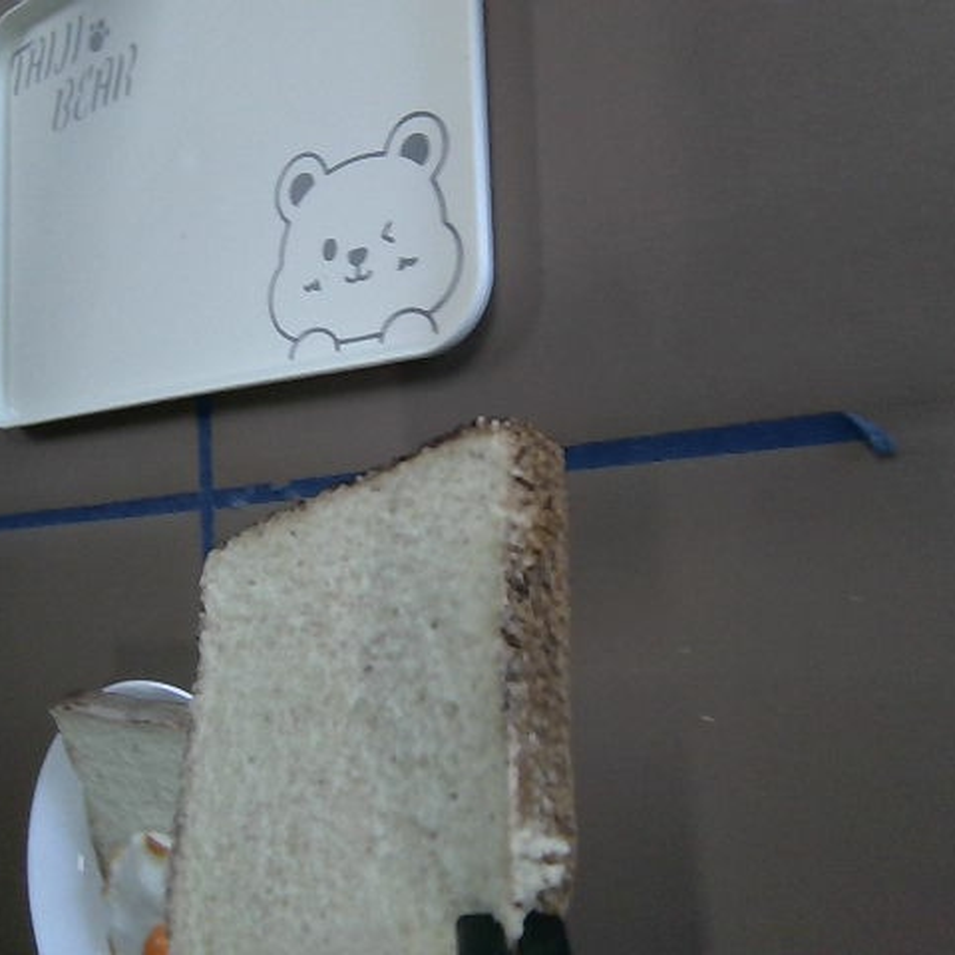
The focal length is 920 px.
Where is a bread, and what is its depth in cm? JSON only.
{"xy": [124, 741], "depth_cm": 38.6}
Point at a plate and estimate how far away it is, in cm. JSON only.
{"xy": [66, 914], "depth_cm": 43.7}
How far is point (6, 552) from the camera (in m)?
0.531
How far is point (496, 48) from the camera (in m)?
0.358
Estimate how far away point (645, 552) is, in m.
0.312
